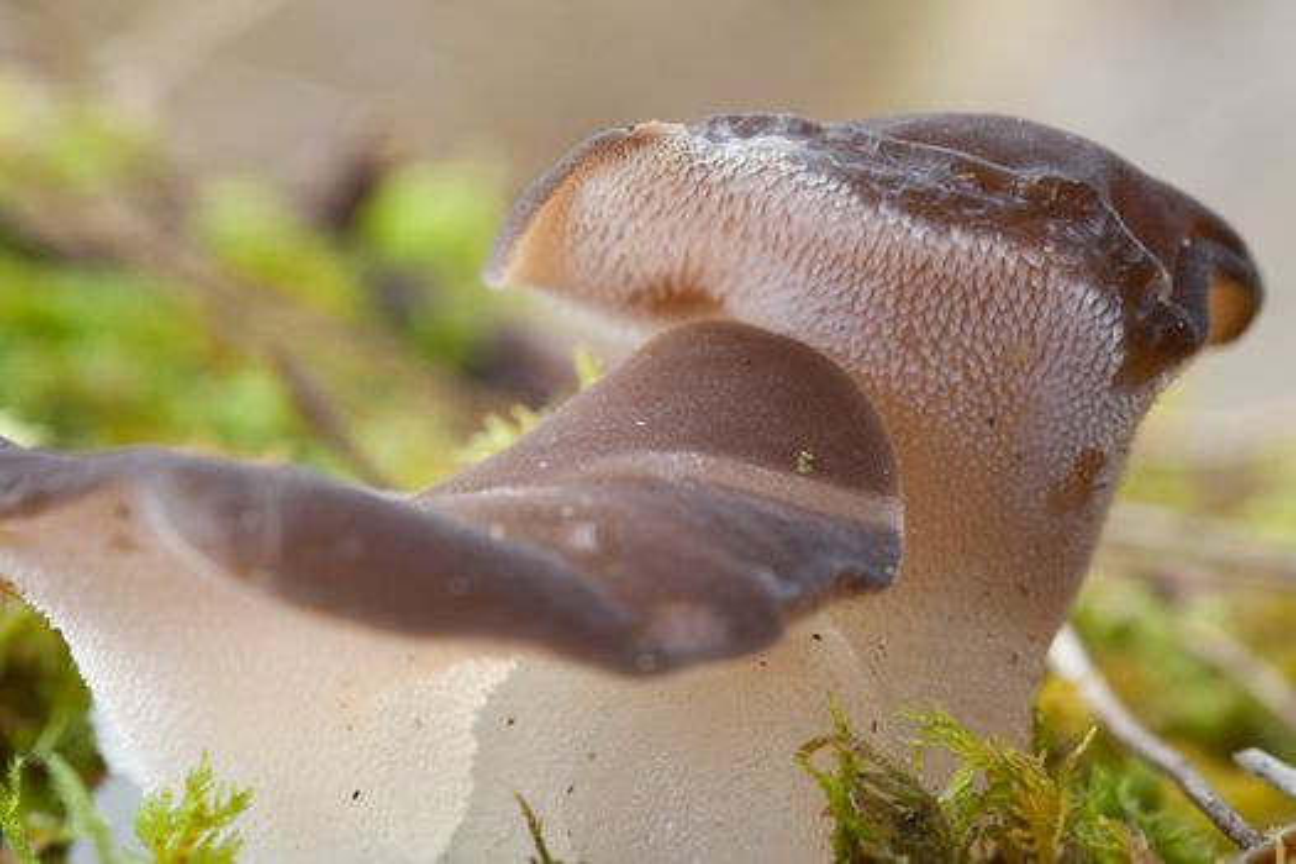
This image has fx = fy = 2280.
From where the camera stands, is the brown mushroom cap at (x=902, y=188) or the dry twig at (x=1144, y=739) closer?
brown mushroom cap

